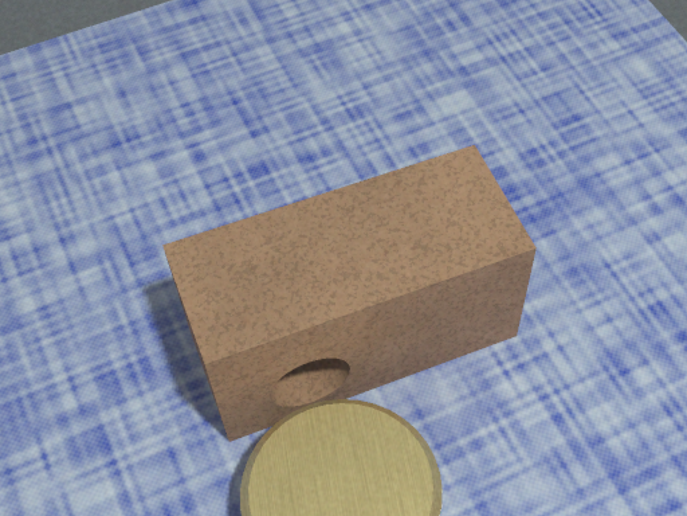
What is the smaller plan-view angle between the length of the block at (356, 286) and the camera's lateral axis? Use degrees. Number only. 21
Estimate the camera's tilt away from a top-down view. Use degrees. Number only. 34
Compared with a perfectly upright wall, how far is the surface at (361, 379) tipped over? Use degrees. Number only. 0
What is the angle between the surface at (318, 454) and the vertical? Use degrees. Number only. 90
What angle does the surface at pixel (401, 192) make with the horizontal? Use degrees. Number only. 0
